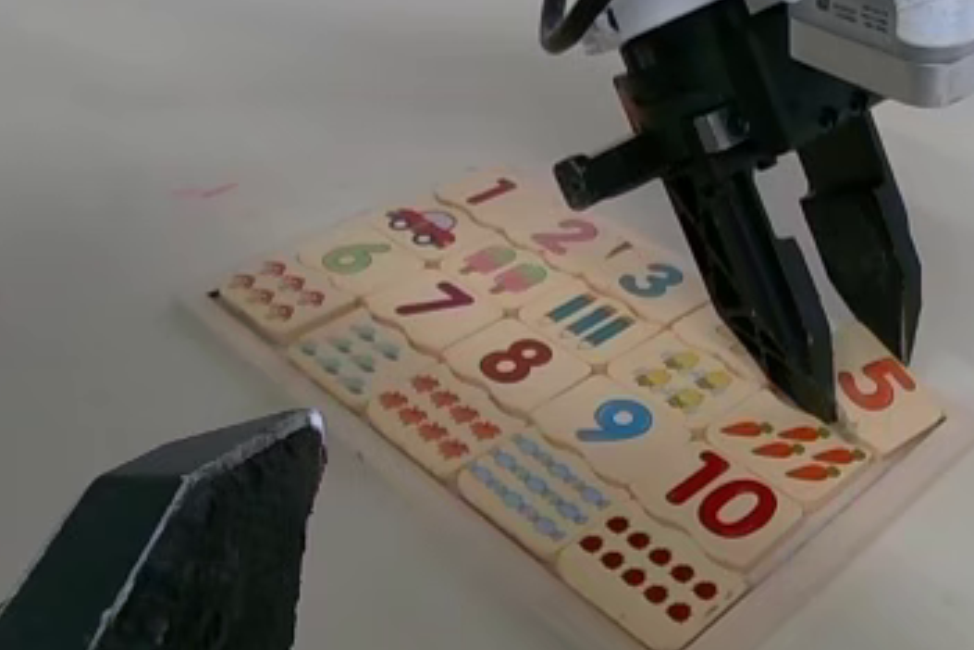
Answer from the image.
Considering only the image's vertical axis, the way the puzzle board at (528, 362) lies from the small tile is up.
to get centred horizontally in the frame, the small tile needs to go left.
